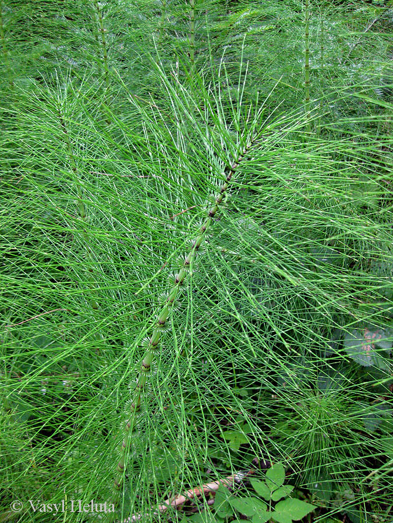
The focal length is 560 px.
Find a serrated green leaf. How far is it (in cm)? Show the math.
Position in the image: (294, 508)
Edge pixels: (275, 507), (315, 508)
Apparent size = √((315 - 275)² + (508 - 507)²) = 40 px
Real size ≈ 6.0 cm
Depth = focal length × real size / apparent size = 560 × 6.0 / 40 = 84.0 cm
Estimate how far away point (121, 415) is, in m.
0.71
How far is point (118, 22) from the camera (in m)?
1.12
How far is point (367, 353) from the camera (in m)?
0.93
